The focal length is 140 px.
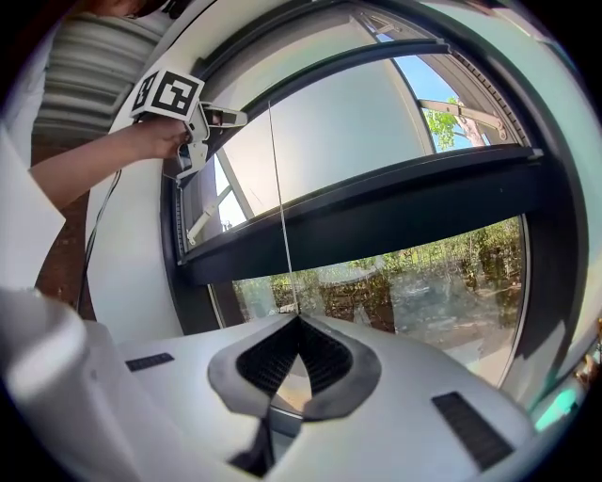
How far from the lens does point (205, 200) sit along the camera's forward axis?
1.597ft

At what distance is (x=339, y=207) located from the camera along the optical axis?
0.540 feet

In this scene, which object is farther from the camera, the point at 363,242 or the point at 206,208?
the point at 206,208

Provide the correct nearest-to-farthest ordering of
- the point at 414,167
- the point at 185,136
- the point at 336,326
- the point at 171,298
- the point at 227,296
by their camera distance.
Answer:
1. the point at 336,326
2. the point at 414,167
3. the point at 185,136
4. the point at 171,298
5. the point at 227,296

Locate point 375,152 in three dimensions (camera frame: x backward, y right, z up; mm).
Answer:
(-410, 264, 315)

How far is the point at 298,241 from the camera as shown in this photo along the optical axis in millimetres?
196

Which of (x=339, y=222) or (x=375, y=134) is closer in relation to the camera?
(x=339, y=222)

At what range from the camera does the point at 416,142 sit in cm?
34.8

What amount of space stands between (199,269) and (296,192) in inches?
17.12

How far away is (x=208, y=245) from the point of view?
273mm

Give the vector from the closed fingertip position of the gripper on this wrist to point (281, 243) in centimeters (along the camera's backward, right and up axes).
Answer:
(-10.1, -1.9, 5.2)

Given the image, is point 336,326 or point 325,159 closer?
point 336,326

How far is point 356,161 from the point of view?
1.456 feet

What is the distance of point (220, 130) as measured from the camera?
0.24 m

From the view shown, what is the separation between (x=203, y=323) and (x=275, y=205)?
1.736ft

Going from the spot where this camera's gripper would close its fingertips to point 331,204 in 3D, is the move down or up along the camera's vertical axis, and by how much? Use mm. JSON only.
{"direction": "up", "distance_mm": 98}

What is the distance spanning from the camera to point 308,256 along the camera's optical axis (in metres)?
0.19

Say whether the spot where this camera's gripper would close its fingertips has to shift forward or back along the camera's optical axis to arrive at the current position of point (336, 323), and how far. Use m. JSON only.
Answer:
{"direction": "back", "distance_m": 0.020}

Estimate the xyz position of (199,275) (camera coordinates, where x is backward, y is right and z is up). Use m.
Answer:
(-0.324, -0.261, -0.085)

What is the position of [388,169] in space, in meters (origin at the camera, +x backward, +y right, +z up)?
(-0.143, 0.105, 0.087)

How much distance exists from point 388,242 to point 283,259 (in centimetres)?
14.3

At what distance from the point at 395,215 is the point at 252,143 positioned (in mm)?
619

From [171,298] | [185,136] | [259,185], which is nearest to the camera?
[185,136]

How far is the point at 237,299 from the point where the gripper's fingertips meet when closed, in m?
0.47

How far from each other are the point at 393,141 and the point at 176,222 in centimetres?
75.6

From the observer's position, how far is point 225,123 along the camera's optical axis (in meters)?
0.18

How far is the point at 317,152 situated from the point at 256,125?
11.27 inches
